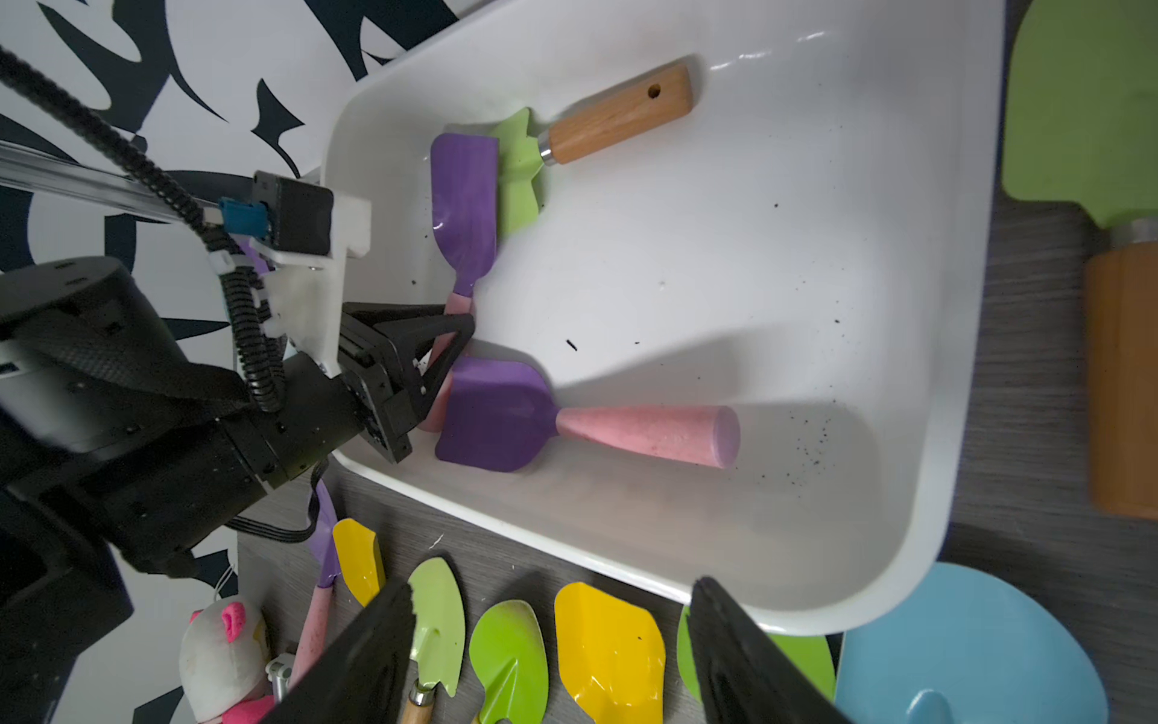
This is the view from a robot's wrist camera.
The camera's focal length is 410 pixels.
On the horizontal interval spanning the centers of the pink handle at (652, 434) and the purple shovel, which end, left or right, is the pink handle at (652, 434) at?
A) right B) left
A

If I stand where the camera is, which way do I move my hand to go from the pink handle at (652, 434) to the purple shovel, left or right?
A) left B) right
A

